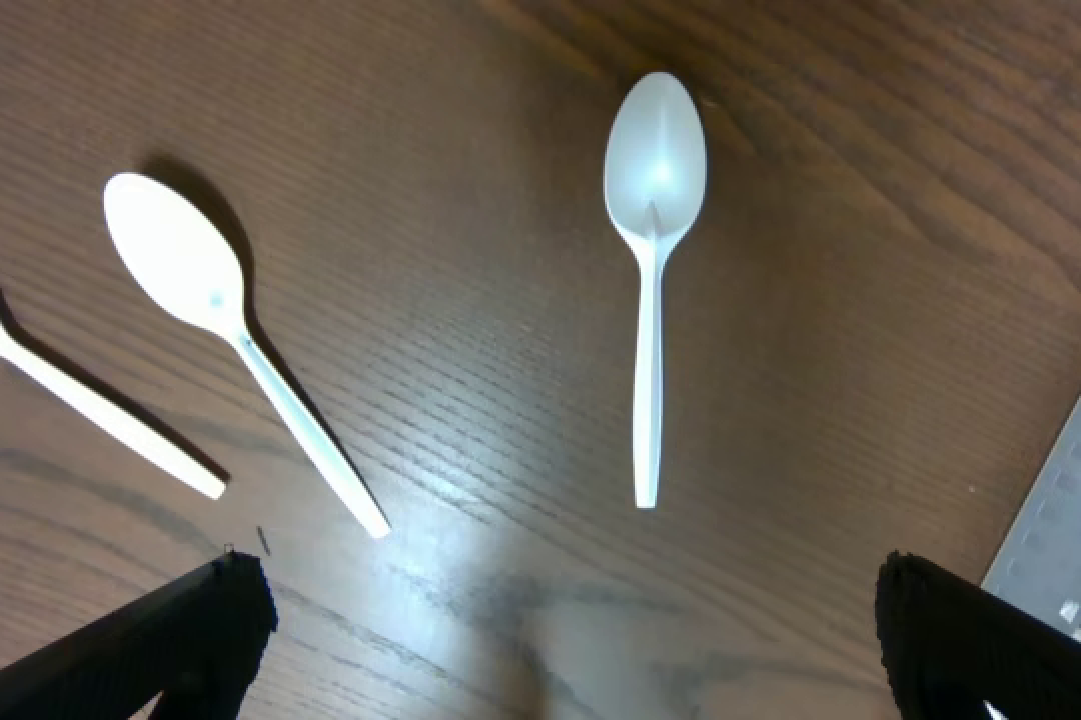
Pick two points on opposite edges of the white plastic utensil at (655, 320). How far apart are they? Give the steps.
True size ≈ 16.8 cm
Endpoints: (655, 73), (655, 503)
Apparent size = 503 − 73 = 430 px
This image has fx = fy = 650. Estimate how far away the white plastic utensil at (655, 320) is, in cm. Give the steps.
Depth = focal length × true size ÷ apparent size = 650 × 16.8 ÷ 430 = 25.4 cm
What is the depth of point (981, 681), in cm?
7.3
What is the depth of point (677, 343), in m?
0.262
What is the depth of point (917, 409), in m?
0.268
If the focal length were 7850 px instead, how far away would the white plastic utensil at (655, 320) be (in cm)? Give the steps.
Depth = focal length × true size ÷ apparent size = 7850 × 16.8 ÷ 430 = 306.7 cm
